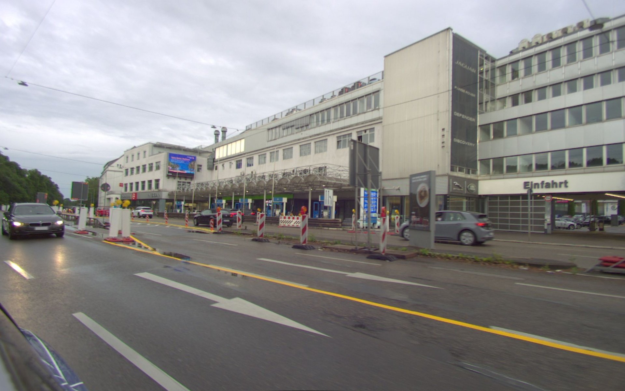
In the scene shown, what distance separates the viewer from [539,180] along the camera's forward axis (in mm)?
28970

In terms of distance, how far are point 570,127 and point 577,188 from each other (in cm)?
500

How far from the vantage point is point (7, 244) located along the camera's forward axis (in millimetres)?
11192

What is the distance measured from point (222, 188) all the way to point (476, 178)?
33.0 m

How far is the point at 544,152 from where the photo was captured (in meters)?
31.3

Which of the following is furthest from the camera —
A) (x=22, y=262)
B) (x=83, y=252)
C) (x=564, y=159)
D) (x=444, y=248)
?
(x=564, y=159)

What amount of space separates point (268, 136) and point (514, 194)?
3916cm

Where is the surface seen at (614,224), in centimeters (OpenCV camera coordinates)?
(5787, 543, 6136)

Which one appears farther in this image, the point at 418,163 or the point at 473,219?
the point at 418,163

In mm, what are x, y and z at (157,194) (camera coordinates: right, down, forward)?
(-32936, 15, 70975)

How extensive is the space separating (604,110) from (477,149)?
10.3 meters

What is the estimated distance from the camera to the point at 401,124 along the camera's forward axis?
34.8 metres

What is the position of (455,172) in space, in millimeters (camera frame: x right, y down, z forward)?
(14251, -2045, 31263)

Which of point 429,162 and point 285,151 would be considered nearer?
point 429,162

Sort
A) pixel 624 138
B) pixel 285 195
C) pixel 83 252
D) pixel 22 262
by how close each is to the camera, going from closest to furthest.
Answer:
1. pixel 22 262
2. pixel 83 252
3. pixel 624 138
4. pixel 285 195

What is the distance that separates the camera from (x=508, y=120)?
1283 inches

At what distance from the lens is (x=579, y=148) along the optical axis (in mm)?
29155

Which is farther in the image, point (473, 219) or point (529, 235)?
point (529, 235)

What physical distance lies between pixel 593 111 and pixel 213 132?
6816 centimetres

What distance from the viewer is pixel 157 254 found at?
6931cm

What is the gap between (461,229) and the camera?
14382mm

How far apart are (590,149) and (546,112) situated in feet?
16.3

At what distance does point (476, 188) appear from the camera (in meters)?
33.3
